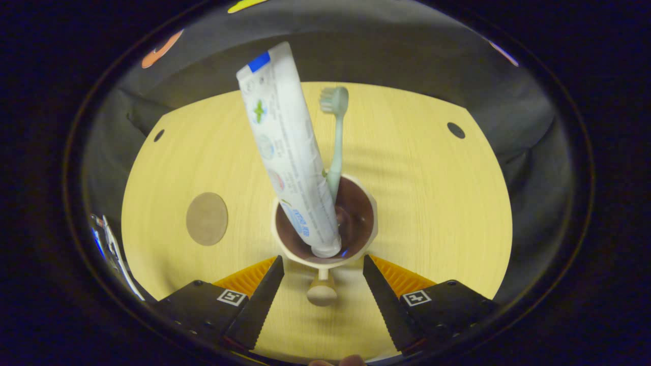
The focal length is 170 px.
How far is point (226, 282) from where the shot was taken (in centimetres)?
7.7

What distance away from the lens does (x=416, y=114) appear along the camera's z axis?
280 millimetres

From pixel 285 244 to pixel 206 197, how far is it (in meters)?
0.203

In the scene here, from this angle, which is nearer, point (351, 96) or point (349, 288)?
point (349, 288)

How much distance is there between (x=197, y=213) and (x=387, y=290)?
0.933 feet

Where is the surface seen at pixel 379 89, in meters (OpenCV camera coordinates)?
(0.127, -0.269, 0.309)

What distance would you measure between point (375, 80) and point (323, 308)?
0.520 m

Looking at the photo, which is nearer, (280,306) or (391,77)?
(280,306)

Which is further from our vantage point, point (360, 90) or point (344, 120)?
point (360, 90)

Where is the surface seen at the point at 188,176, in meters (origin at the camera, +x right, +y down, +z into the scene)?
(-0.264, -0.025, 0.226)

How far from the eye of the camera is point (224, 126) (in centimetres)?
26.6

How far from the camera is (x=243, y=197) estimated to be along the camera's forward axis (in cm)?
21.6

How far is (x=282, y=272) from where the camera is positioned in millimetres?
134

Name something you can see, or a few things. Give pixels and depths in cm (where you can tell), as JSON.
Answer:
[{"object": "cup", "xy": [356, 220]}, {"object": "bench", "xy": [432, 203], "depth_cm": 21.3}]

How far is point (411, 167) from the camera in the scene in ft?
0.770

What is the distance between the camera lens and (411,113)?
0.281 metres

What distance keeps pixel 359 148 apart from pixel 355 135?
2.8 centimetres

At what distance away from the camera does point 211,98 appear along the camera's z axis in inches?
12.36
